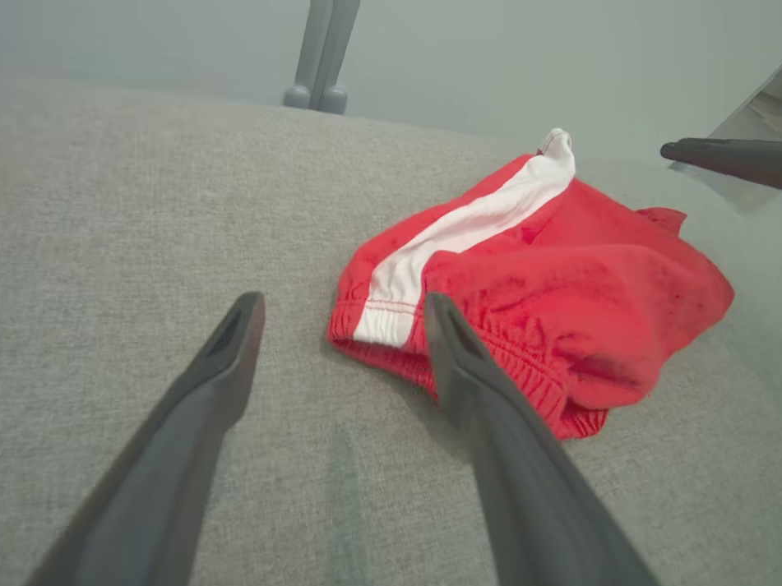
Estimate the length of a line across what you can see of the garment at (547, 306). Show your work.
Physical size ≈ 13.2 cm
Edges: (414, 214), (655, 381)
Size in the image = √((655 − 414)² + (381 − 214)²) = 293 px
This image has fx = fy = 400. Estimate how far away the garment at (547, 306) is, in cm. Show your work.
Depth = focal length × physical size / size in the image = 400 × 13.2 / 293 = 18.0 cm
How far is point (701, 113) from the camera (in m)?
0.86
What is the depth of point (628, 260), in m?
0.19
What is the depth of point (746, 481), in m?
0.21
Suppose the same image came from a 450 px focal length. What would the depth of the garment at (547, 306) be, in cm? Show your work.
Depth = focal length × physical size / size in the image = 450 × 13.2 / 293 = 20.3 cm
